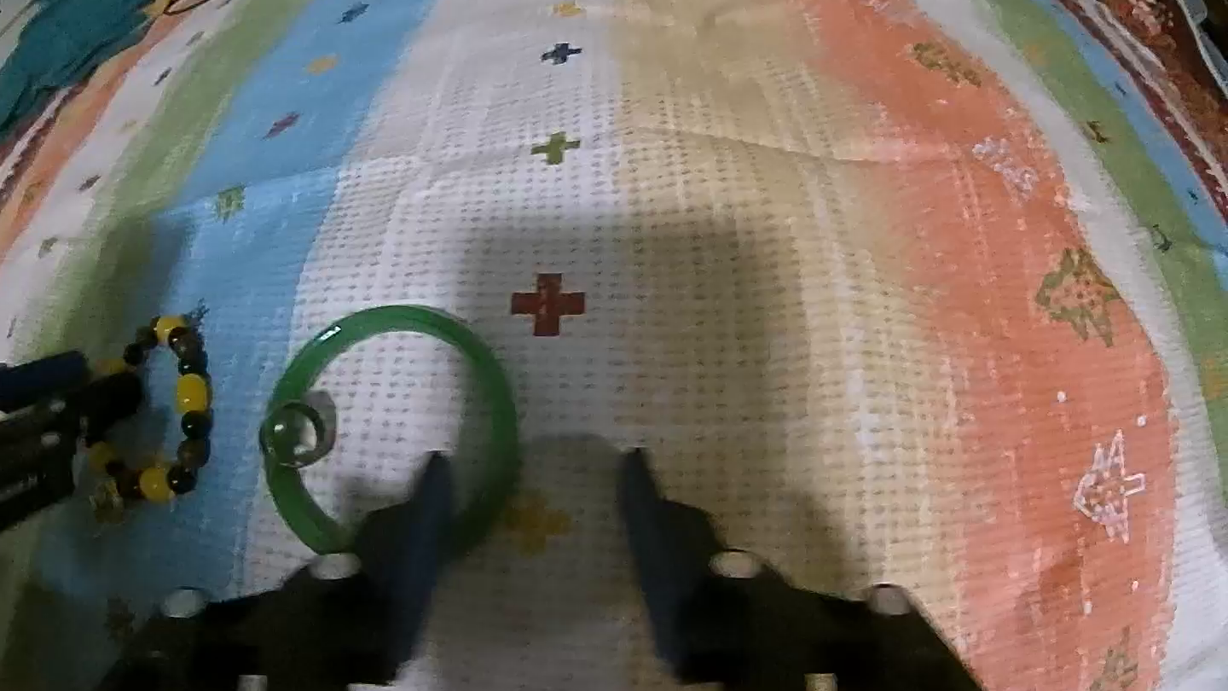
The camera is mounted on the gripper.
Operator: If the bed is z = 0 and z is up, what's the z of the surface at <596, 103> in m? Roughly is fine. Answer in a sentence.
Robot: It's 0.00 metres up.
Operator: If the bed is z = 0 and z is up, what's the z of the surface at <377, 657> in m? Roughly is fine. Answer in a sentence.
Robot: It's 0.06 metres up.
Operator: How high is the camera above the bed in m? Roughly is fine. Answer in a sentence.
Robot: The camera is at 0.12 metres.
